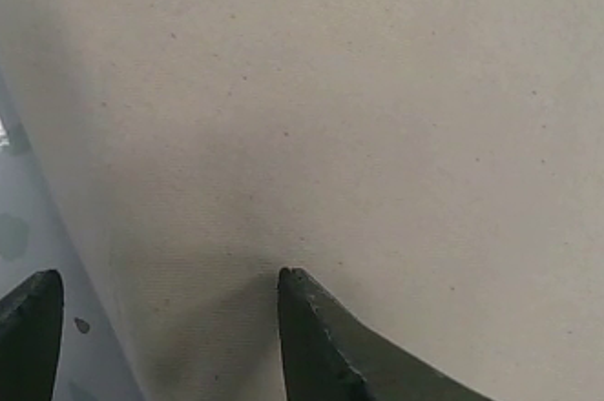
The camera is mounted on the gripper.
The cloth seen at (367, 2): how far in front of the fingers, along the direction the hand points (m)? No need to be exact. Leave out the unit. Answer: 0.07
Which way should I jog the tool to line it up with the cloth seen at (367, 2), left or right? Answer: right
